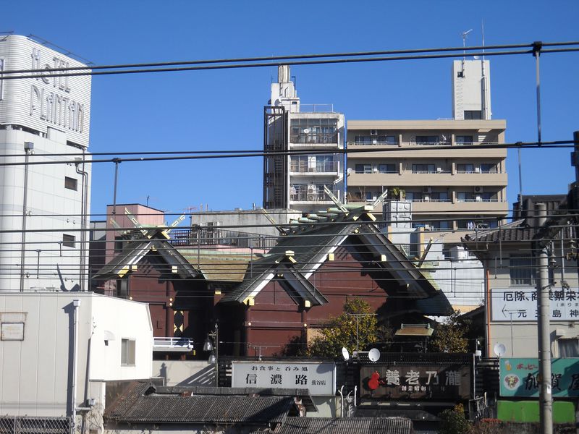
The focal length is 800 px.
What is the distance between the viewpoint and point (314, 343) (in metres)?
36.5

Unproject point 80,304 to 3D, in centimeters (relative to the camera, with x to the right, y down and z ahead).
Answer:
(-655, 276, 2497)

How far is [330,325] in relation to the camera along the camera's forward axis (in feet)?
120

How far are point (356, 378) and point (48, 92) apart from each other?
3055 cm

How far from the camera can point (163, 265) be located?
40.6 metres

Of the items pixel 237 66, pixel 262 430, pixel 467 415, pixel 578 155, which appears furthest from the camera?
pixel 467 415

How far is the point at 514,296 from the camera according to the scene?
3347cm

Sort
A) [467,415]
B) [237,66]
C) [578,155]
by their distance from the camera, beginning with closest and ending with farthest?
1. [237,66]
2. [578,155]
3. [467,415]

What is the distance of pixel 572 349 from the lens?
32594 mm

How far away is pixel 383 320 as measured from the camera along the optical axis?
1535 inches

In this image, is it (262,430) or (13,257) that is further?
(13,257)

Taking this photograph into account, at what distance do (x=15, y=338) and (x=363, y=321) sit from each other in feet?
53.4

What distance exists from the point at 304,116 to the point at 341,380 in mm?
37875

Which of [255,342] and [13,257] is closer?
[255,342]

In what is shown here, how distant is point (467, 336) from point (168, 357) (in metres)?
14.5

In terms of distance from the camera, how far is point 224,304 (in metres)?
40.3

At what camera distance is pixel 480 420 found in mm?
26703

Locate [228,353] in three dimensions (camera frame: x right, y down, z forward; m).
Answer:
(-3.06, 6.83, 39.84)

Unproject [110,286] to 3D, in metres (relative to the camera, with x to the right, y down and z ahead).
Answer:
(-9.62, 3.75, 42.72)

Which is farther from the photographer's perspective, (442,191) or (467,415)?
(442,191)

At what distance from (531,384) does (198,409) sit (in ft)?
40.6

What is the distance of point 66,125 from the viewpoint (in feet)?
175

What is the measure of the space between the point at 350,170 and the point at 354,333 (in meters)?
32.7
